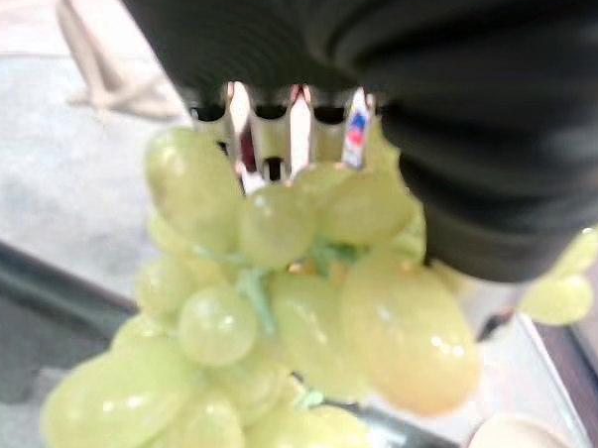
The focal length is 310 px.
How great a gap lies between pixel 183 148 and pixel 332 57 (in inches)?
1.88

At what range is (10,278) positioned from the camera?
20.3 centimetres

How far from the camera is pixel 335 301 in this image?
0.09 m

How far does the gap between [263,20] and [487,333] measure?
0.300 ft

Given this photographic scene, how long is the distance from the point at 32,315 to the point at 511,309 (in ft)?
0.88

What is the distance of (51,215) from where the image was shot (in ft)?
2.01

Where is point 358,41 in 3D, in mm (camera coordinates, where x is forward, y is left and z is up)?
(55, -10, 31)

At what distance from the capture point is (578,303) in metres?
0.11

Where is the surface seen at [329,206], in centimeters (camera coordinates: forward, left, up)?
(9.4, -0.9, 0.5)

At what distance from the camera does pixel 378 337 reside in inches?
2.80

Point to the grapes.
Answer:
(273,287)

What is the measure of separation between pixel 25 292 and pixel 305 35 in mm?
244

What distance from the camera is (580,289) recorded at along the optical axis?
11.0 centimetres

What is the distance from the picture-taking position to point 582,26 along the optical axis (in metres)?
0.04

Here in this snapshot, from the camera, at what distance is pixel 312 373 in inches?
3.35

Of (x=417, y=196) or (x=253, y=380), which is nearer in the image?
(x=417, y=196)

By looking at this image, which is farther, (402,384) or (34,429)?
(34,429)

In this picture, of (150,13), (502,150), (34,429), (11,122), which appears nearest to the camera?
(502,150)
